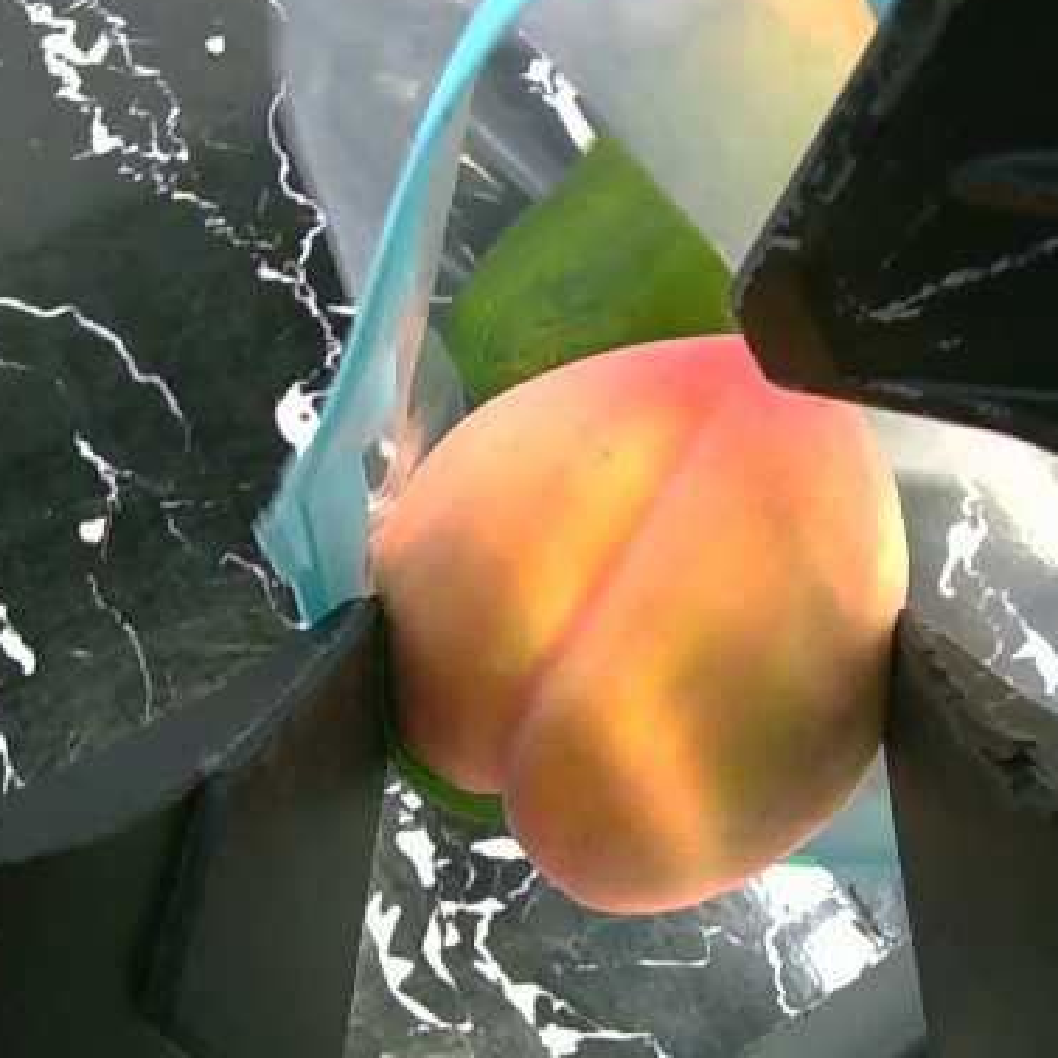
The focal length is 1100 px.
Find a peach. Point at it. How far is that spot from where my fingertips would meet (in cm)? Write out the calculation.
Where the fingertips would meet: at (643, 649), depth ≈ 14.9 cm
Peach: at (644, 565), depth ≈ 12.4 cm
Ahead = object depth - fingertip depth = 12.4 - 14.9 = -2.5 cm
Right of the fingertips ≈ 0.0 cm
Down from the fingertips ≈ -1.3 cm
Distance = sqrt(ahead^2 + right^2 + down^2) = sqrt((-2.5)^2 + 0.0^2 + (-1.3)^2) = 2.8 cm
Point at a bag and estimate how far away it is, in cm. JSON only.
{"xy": [413, 60], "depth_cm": 28.2}
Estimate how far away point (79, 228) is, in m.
0.27
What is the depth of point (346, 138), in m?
0.28
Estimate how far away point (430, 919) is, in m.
0.27
